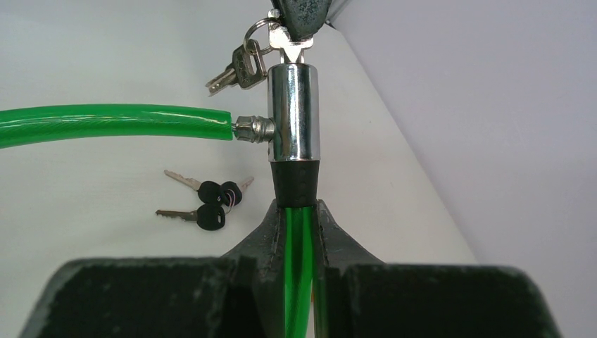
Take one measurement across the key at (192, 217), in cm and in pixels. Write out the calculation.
Real size ≈ 4.4 cm
Endpoints: (167, 217), (224, 217)
Apparent size = 224 - 167 = 57 px
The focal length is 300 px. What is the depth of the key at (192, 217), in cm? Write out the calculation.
Distance = focal length · real size / apparent size = 300 · 4.4 / 57 = 23.2 cm
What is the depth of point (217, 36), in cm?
40.5
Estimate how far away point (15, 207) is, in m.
0.174
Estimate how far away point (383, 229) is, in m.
0.416
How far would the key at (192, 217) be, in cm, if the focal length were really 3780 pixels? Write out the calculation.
Distance = focal length · real size / apparent size = 3780 · 4.4 / 57 = 291.8 cm
